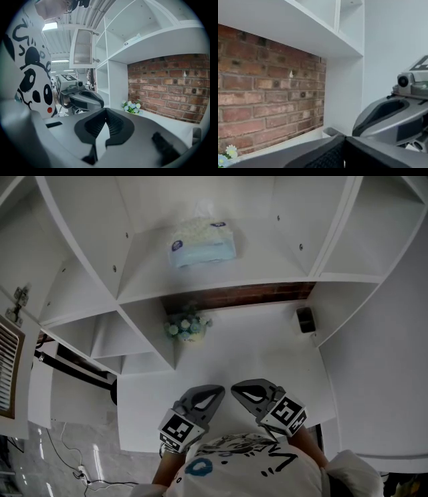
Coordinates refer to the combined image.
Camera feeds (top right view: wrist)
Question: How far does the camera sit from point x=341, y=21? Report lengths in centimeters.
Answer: Close to 66 centimeters.

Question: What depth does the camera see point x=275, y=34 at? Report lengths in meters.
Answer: It's about 0.39 meters away.

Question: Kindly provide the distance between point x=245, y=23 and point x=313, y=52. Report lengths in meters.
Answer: It's about 0.34 meters.

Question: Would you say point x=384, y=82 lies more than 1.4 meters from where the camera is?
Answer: no

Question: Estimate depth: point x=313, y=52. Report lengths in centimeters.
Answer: Roughly 59 centimeters.

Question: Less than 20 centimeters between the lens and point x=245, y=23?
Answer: no

